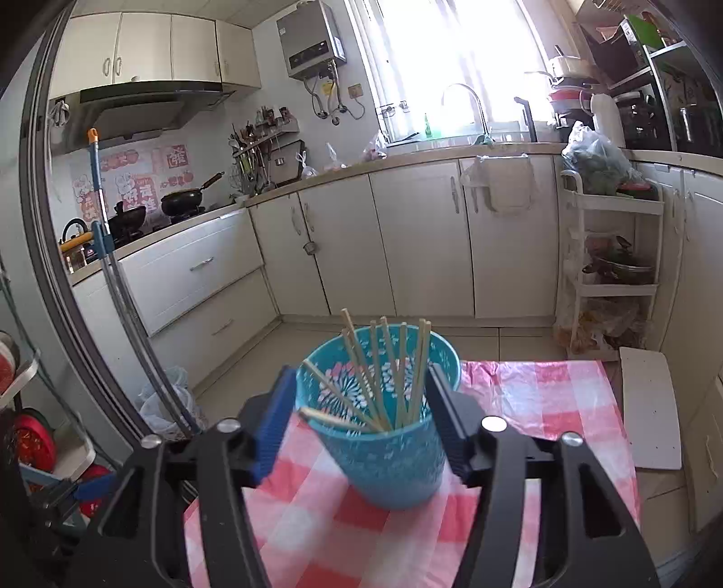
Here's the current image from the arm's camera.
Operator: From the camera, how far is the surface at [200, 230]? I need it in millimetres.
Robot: Depth: 1092 millimetres.
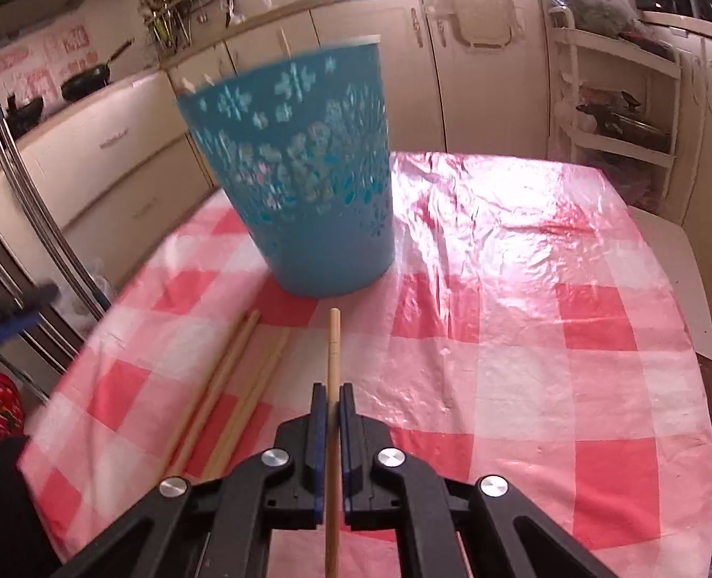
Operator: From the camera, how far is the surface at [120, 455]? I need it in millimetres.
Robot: Depth: 153 millimetres.
